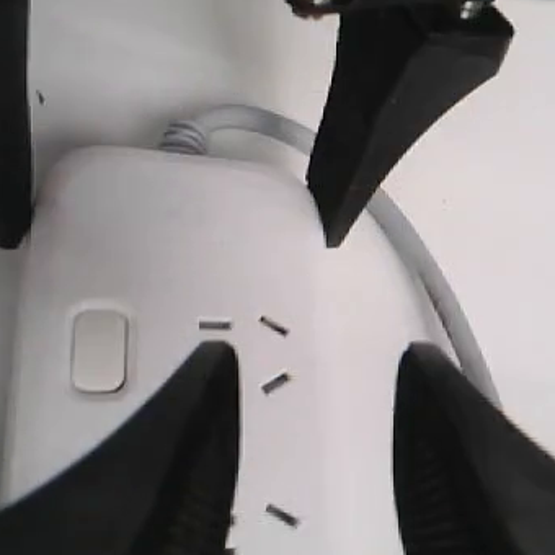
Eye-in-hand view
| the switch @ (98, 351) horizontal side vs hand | Left. |
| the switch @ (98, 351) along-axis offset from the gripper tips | 51 mm. |
